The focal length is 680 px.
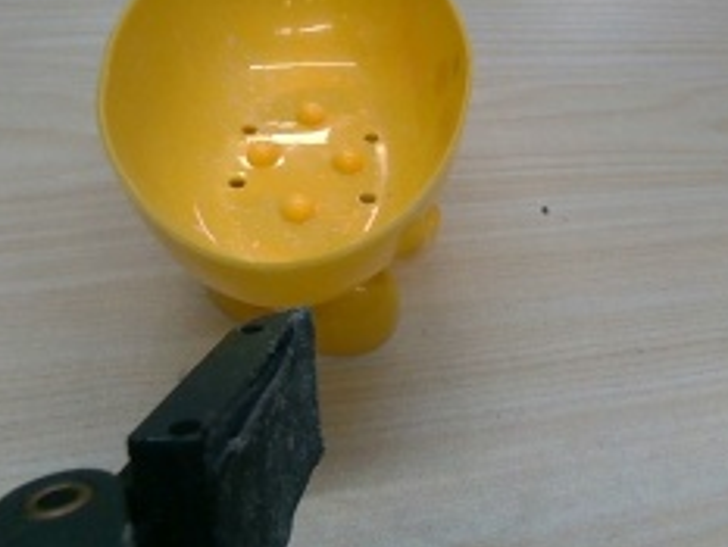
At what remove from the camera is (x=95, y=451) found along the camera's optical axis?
0.153 meters

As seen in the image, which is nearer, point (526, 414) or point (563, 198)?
point (526, 414)

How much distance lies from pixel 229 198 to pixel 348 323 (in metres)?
0.040

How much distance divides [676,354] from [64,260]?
0.162m

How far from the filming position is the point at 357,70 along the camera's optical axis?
184mm

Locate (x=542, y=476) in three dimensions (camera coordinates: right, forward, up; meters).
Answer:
(0.041, 0.151, -0.047)

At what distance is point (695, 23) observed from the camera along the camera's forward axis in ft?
0.974

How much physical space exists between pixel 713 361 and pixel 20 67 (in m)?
0.229

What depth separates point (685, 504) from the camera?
14.7cm

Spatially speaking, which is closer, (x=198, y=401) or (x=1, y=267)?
(x=198, y=401)

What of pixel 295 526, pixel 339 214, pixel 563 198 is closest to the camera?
pixel 295 526

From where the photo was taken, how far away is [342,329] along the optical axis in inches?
6.47

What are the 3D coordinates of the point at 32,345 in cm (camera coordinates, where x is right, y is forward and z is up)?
(-7.4, 17.0, -1.7)

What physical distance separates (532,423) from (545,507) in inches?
0.84

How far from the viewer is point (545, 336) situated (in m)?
0.177

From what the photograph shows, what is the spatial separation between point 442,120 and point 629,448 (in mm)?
91

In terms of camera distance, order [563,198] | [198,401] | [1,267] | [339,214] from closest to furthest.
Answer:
[198,401]
[339,214]
[1,267]
[563,198]

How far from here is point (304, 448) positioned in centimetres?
9.5

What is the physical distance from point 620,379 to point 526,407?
0.028 metres

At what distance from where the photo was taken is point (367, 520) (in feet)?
0.472

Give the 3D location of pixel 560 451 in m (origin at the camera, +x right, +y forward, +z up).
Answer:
(0.047, 0.155, -0.043)

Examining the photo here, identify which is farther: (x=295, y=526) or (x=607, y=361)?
(x=607, y=361)

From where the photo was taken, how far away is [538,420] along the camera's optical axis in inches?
6.31
